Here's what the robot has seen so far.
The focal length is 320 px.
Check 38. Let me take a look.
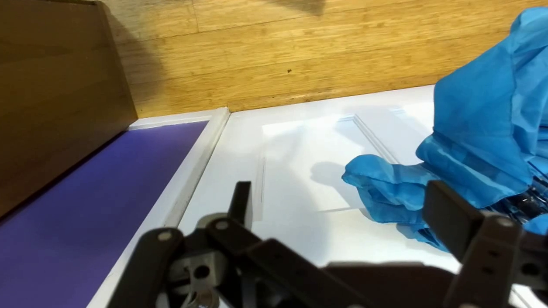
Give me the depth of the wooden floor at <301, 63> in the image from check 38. around 119.9 cm
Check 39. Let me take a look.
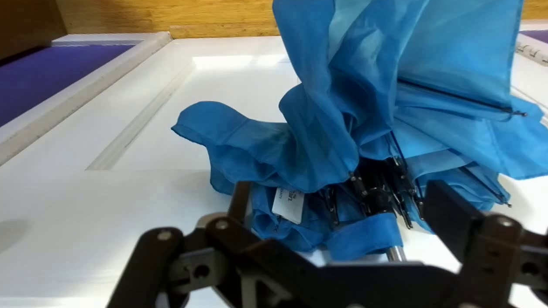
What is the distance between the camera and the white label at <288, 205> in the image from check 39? around 28.5 cm
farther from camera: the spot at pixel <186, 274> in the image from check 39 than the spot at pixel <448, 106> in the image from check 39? no
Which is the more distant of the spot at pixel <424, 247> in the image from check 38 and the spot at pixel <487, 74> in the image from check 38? the spot at pixel <424, 247> in the image from check 38
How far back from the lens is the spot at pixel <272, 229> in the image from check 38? around 48.5 cm
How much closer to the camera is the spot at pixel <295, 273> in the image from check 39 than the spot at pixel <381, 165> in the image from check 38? 34.5 cm
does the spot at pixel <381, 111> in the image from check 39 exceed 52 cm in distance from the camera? no
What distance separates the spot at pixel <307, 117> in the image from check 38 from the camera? around 105.8 cm
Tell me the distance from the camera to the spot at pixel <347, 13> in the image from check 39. around 23.5 cm
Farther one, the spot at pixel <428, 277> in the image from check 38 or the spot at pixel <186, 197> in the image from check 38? the spot at pixel <186, 197> in the image from check 38
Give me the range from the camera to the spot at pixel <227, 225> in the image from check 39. around 11.5 cm
